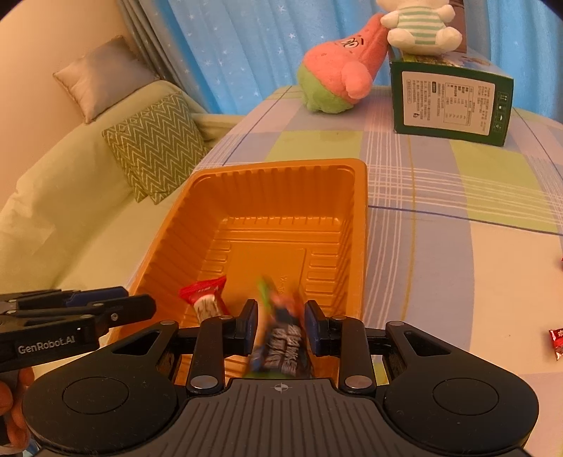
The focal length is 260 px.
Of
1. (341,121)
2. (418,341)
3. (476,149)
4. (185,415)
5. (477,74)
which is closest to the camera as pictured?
(185,415)

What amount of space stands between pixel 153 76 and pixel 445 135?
135.0cm

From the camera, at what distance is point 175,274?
27.0 centimetres

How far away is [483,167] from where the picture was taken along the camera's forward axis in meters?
0.284

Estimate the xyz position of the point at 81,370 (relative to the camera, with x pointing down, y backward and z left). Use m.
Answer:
(0.035, -0.050, 0.054)

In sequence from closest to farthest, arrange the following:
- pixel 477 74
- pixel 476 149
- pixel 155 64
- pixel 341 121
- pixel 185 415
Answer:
pixel 185 415, pixel 477 74, pixel 476 149, pixel 341 121, pixel 155 64

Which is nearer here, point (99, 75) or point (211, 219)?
point (211, 219)

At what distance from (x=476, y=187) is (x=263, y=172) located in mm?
277

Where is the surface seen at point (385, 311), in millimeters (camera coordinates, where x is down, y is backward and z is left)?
(62, -221, -95)

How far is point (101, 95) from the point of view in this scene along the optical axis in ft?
2.820

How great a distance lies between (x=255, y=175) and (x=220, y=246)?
0.097 meters

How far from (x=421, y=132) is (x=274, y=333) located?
0.391m

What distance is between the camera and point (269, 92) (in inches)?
38.38

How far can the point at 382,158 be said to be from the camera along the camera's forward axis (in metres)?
0.342

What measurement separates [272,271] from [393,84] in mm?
320

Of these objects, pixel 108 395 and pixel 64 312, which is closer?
pixel 108 395

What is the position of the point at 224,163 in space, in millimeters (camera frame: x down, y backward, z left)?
(-138, -432, 96)

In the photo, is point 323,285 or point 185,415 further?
point 323,285

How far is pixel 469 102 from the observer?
0.276 meters

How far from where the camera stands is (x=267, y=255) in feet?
0.963

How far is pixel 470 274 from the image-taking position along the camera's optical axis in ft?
0.700

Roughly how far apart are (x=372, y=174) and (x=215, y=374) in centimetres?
32.4

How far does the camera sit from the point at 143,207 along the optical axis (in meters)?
1.045
